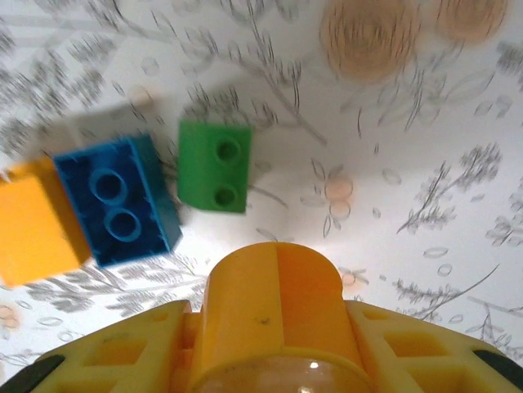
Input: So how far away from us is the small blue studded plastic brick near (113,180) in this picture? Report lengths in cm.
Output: 12.5
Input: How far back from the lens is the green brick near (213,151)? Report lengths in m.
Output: 0.108
